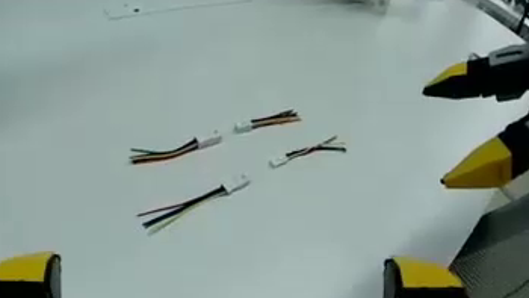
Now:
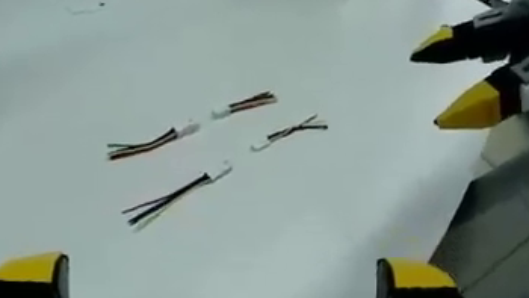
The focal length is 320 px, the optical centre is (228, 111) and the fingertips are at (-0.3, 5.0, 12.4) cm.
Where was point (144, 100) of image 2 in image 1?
[169, 109]
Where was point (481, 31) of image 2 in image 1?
[497, 68]
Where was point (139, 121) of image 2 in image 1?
[162, 129]
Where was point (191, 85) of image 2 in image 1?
[216, 98]
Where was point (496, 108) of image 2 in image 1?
[507, 168]
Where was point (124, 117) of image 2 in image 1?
[148, 124]
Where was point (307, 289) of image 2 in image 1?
out of view
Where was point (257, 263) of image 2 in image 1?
[264, 278]
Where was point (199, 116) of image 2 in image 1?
[222, 129]
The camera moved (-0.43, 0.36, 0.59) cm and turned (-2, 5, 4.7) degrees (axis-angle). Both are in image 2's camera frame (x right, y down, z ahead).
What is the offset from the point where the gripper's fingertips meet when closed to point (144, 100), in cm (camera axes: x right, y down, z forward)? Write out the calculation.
Same point in image 1: (169, 109)
Lens distortion: small
Without the rotation = (169, 109) rotated by (2, -5, -4.7) degrees = (139, 104)
Shift in x = 139 - 144 = -5 px, too small to triangulate
Depth by eye ≈ 33.3 cm
Right of the camera ≈ -9.0 cm
Down from the camera ≈ -1.1 cm
From the fingertips = (right, down, depth) - fingertips = (-9.0, -1.1, 33.3) - (-0.3, 5.0, 12.4) = (-8.7, -6.1, 20.9) cm
Between the fingers? no
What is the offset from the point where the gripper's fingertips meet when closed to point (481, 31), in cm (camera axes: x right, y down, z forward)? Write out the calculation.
Same point in image 1: (497, 68)
Lens distortion: too large to triangulate
Depth by eye ≈ 19.9 cm
Right of the camera ≈ 21.3 cm
Down from the camera ≈ -6.7 cm
From the fingertips = (right, down, depth) - fingertips = (21.3, -6.7, 19.9) - (-0.3, 5.0, 12.4) = (21.6, -11.7, 7.5) cm
Between the fingers? no
